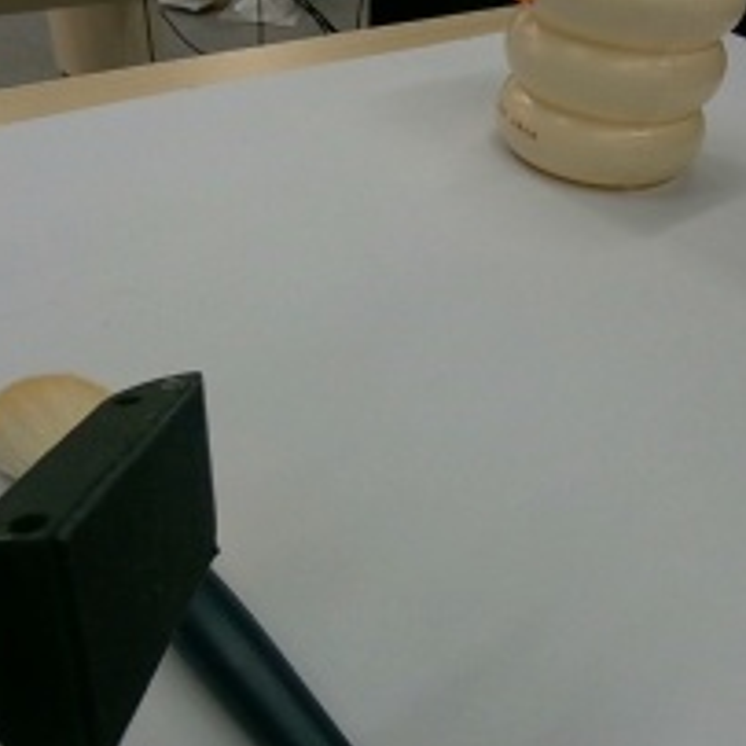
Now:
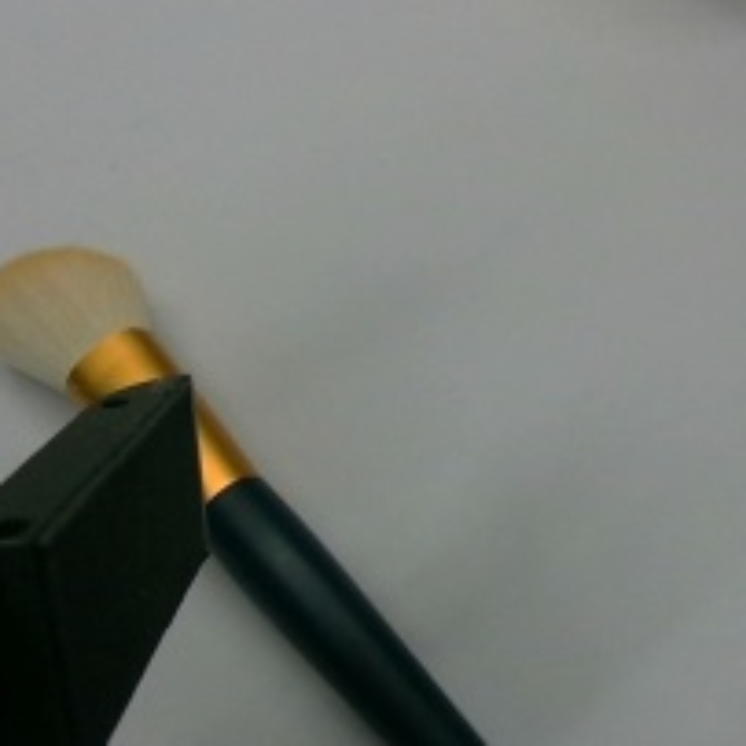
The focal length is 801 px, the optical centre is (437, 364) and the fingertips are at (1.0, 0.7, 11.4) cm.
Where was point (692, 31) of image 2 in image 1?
[597, 238]
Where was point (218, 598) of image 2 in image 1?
[177, 689]
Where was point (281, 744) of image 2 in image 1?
out of view
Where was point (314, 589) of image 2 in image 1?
[268, 687]
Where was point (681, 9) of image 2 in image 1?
[590, 221]
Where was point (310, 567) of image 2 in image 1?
[266, 668]
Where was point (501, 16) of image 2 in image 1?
[440, 221]
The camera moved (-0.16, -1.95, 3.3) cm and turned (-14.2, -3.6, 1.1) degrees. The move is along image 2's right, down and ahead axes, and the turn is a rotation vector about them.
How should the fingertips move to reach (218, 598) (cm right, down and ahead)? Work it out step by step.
Same point in image 1: (177, 689)
Lens distortion: small
With the camera's turn undone = (177, 689) rotated by (14.2, 3.6, -1.1) degrees = (250, 475)
Parallax in y = 475 - 598 = -123 px
Pixels from centre = 475 - 364 = 111 px
Depth = (focal length * move down - pixels from centre * move ahead) / parallax = (801 * (-1.95) - 111 * 3.3) / (-123) = (-1561.95 - 366.3) / (-123) = -1928.25 / (-123) = 15.7 cm
Right of the camera = (x - centre x) * depth / focal length = (218 - 437) * 15.7 / 801 = -4.3 cm
Down from the camera = (y - centre y) * depth / focal length = (598 - 364) * 15.7 / 801 = 4.6 cm
Offset = (right, down, depth) - fingertips = (-4.3, 4.6, 15.7) - (1.0, 0.7, 11.4) = (-5.3, 3.9, 4.3) cm
Would closing now pinch that exact spot? no
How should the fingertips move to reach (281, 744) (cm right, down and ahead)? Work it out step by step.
Same point in image 1: out of view, so can't triangulate
Estimated depth ~ 14.5 cm
Right of the camera = (x - centre x) * depth / focal length = (281 - 437) * 14.5 / 801 = -2.8 cm
Down from the camera = (y - centre y) * depth / focal length = (744 - 364) * 14.5 / 801 = 6.9 cm
Offset = (right, down, depth) - fingertips = (-2.8, 6.9, 14.5) - (1.0, 0.7, 11.4) = (-3.8, 6.2, 3.1) cm
Would closing now pinch that exact spot? no
